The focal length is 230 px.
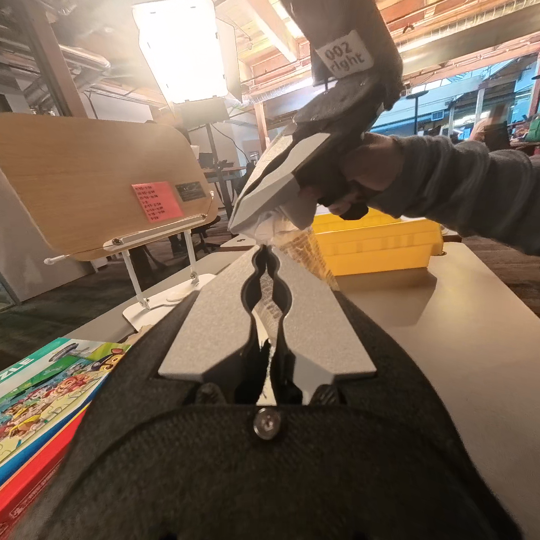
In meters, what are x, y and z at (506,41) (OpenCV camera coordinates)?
(4.203, -4.058, 4.023)

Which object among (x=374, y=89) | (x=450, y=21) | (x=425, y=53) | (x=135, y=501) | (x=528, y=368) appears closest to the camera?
(x=135, y=501)

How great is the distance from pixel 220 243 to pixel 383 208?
3861 millimetres

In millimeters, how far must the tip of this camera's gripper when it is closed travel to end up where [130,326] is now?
422

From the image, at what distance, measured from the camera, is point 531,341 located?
0.840 ft

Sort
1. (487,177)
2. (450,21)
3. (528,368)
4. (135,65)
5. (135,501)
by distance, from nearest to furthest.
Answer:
(135,501), (487,177), (528,368), (135,65), (450,21)

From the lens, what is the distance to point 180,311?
0.085 m

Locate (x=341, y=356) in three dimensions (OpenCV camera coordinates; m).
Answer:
(0.022, 0.027, 0.069)

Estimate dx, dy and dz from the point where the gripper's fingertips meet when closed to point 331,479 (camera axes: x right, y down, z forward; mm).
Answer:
(11, 54, -110)

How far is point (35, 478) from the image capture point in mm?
175

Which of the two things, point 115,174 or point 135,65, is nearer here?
point 115,174

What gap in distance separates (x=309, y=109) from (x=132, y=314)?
500 mm

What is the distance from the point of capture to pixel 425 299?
0.359m

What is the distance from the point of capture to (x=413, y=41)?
13.834 feet

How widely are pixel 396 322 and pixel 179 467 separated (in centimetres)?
34.4

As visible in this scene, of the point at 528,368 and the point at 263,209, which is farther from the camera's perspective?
the point at 528,368

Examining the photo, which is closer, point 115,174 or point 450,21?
point 115,174

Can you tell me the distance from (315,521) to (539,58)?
791.7cm

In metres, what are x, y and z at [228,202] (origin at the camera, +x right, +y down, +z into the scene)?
(-0.191, -0.311, 1.051)

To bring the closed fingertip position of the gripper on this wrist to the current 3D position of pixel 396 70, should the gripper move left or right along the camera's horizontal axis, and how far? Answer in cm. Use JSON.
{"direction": "right", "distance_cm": 9.9}

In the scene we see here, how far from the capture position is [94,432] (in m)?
0.052

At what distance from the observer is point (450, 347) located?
10.50 inches

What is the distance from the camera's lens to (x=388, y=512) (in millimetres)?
39

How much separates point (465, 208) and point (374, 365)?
230mm

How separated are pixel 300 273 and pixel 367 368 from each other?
0.051 metres

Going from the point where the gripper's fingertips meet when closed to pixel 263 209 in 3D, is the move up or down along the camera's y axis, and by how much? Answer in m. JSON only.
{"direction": "up", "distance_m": 0.031}

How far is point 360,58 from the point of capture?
167 millimetres
